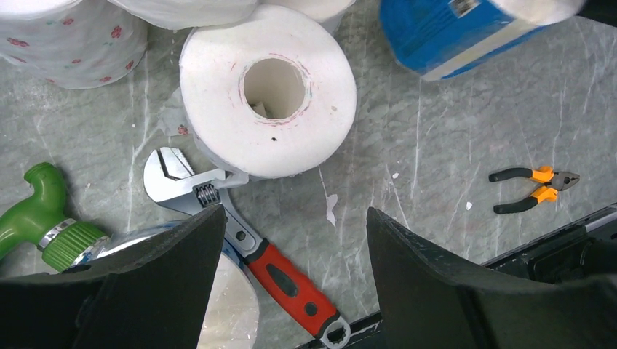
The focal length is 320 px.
Q: Is the blue-wrapped paper towel roll at pixel (x=446, y=34) still farther away than 30cm along the line the tool tip is pointing?
A: no
Q: fingers to the green pipe fitting at pixel (x=35, y=223) how far
Give it in centimetres.
A: 21.0cm
Q: From the wrist camera, does the blue-wrapped paper towel roll at pixel (x=446, y=34) show up left or right of the gripper?
A: right
Q: I need the approach-axis distance from the fingertips to the pink-dotted roll at pixel (x=73, y=40). Give it in centimetres.
A: 10.6cm
